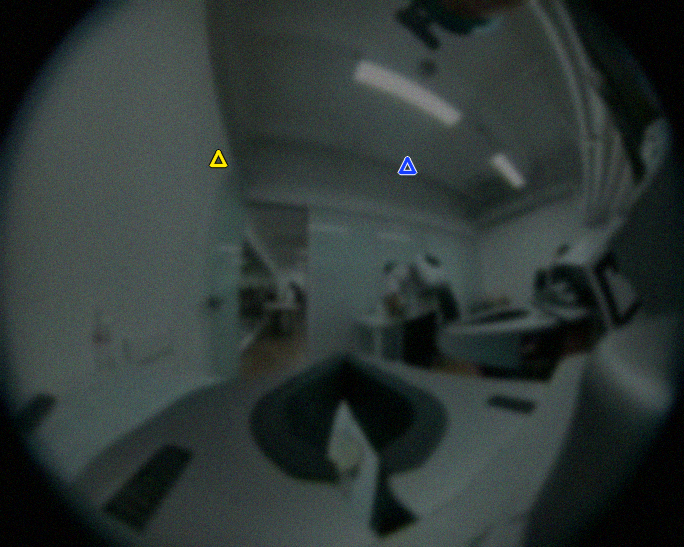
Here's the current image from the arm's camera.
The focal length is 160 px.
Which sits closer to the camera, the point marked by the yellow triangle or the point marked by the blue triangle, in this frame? point marked by the yellow triangle
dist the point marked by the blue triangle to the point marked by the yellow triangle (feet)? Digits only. 9.2
